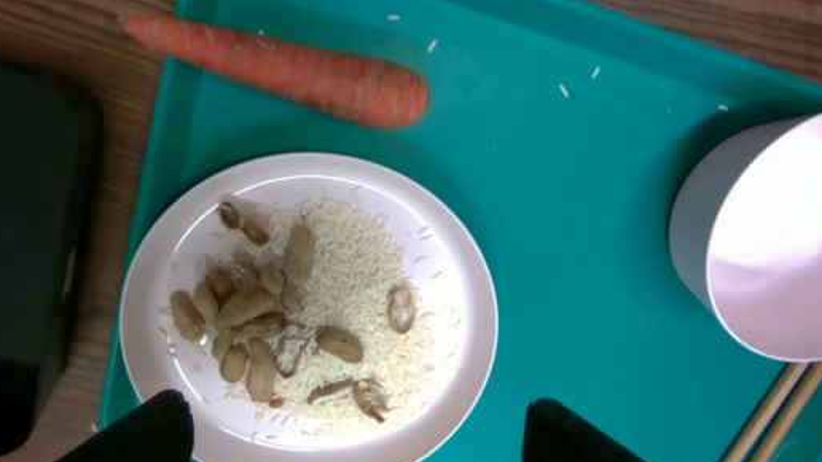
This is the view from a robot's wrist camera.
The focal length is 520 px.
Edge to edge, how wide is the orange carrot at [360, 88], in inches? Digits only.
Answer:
0.8
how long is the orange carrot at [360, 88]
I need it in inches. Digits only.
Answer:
5.0
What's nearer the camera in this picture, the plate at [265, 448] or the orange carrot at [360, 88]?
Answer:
orange carrot
